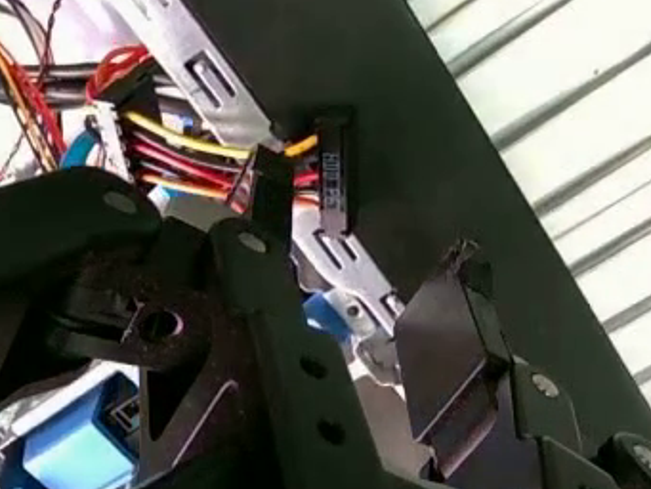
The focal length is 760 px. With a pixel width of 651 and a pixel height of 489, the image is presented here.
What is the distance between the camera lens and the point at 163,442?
0.10 meters

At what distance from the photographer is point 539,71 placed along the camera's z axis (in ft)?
1.10

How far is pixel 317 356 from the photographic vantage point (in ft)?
0.30

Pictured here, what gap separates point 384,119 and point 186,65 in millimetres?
43

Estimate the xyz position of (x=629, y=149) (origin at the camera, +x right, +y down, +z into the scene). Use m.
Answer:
(0.139, -0.043, 0.351)

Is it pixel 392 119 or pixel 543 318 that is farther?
pixel 543 318

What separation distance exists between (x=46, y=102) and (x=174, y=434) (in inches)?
7.61

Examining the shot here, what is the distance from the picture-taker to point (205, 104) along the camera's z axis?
0.16 meters

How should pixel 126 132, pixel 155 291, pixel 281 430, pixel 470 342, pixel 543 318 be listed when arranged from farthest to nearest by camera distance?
1. pixel 543 318
2. pixel 126 132
3. pixel 470 342
4. pixel 155 291
5. pixel 281 430

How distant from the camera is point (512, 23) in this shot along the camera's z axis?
0.33 metres

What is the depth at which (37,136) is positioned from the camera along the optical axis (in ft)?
0.84

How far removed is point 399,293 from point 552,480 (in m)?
0.09

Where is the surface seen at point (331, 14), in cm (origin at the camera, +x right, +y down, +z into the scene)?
(0.1, -4.5, 15.3)

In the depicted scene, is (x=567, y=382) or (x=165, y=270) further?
(x=567, y=382)

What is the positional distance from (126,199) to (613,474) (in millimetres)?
85

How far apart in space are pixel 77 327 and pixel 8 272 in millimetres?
18

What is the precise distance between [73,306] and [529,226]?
11.0cm

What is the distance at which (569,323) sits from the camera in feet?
0.60

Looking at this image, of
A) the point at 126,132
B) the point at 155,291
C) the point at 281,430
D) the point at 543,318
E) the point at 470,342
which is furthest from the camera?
the point at 543,318

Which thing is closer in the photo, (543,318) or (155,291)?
(155,291)

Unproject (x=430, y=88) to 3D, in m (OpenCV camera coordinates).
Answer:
(0.022, -0.032, 0.160)

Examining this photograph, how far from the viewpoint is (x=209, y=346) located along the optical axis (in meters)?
0.11

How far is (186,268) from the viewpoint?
0.356ft
